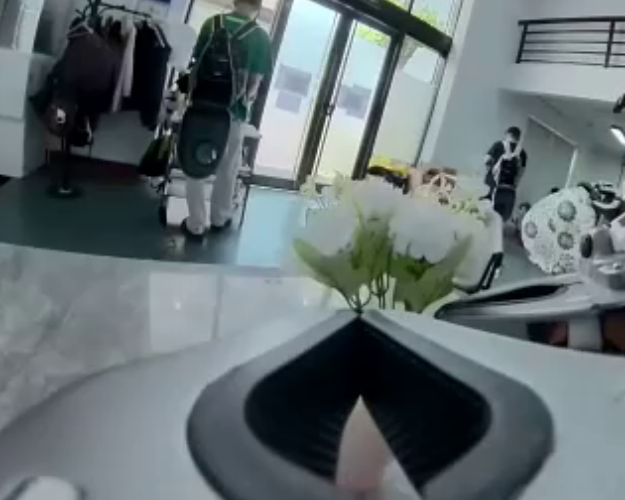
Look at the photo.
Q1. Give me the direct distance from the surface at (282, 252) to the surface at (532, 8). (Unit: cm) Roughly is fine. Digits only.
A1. 513

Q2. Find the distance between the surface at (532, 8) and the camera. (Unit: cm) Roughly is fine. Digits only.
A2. 285

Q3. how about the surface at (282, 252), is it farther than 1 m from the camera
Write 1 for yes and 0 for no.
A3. 1

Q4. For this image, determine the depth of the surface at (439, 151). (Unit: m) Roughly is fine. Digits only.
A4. 3.73

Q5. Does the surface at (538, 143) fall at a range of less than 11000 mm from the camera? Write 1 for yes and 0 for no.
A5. 1

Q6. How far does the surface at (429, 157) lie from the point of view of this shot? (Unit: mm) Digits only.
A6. 3765

